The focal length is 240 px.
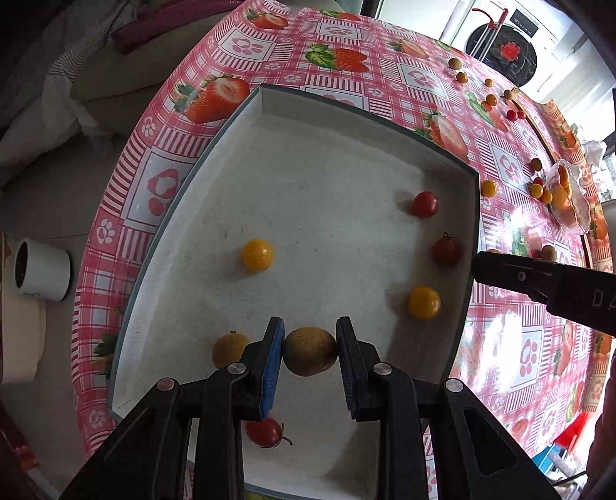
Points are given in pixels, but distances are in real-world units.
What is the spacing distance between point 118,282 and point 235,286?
0.325ft

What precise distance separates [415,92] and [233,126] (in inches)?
9.53

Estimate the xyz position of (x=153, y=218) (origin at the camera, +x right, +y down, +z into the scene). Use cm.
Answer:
(-12.8, -3.6, 16.1)

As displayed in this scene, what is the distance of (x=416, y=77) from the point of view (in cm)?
23.9

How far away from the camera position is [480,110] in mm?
246

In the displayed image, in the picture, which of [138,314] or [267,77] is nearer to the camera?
[138,314]

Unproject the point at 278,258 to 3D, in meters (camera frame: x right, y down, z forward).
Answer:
(-0.022, -0.003, 0.165)

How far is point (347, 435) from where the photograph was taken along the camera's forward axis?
0.467 feet

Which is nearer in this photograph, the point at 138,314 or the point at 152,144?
the point at 138,314

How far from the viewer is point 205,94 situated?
188 millimetres

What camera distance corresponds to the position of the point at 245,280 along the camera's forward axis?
16.0 cm

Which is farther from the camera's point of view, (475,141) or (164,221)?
(475,141)

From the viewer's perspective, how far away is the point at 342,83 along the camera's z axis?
0.723 feet

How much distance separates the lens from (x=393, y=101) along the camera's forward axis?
8.70 inches

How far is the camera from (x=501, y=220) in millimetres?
201

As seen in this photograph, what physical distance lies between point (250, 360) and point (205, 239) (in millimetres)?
111

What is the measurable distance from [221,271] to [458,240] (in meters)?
0.19
